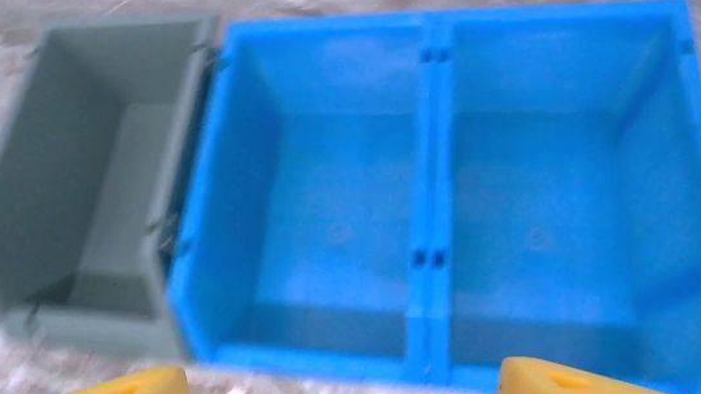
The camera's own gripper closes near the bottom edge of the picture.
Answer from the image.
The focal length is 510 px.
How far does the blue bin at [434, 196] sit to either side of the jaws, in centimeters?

5.5 cm to the right

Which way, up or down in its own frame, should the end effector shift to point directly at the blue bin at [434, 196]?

down

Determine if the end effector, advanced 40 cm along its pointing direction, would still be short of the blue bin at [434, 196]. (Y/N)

N

